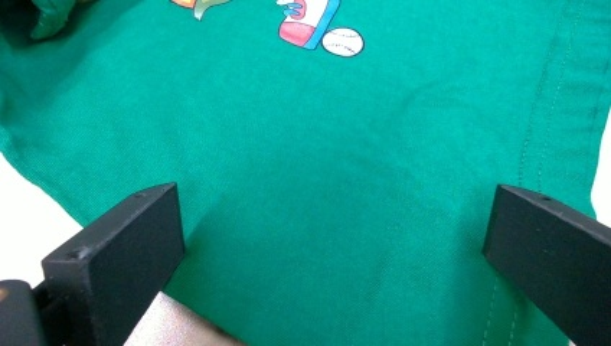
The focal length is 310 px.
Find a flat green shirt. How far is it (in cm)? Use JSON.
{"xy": [346, 179], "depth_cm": 9.8}
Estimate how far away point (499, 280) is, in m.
0.083
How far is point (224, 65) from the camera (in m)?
0.122
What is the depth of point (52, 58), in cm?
12.0
